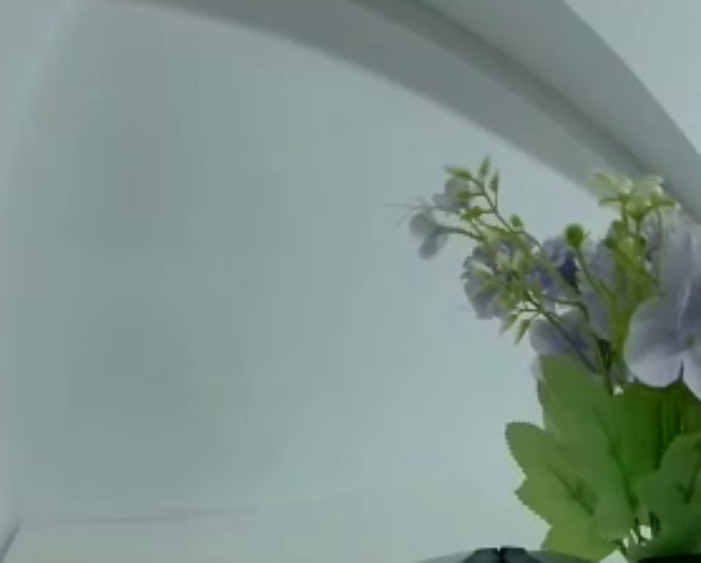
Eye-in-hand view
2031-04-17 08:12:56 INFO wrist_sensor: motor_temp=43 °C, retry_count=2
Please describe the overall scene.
A bunch of pale purple flowers with green stems and broad green leaves stands at the right side of the view. Behind it is a plain, pale grey-green surface, with a curved, light-coloured edge sweeping across the upper part. The left side of the scene is largely empty.
How much distance separates the camera from pixel x=423, y=21? I need it in centimetres. A rough figure will do. Number only.
60
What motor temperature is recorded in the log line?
43 °C
Kindly provide the distance between pixel x=581, y=64 and the flowers located at x=674, y=360. I need it in centimetres. A rough figure will do. Number only.
73
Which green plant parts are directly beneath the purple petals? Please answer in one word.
Leaves
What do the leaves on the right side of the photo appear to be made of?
The leaves appear to be made of artificial material, such as fabric or plastic.
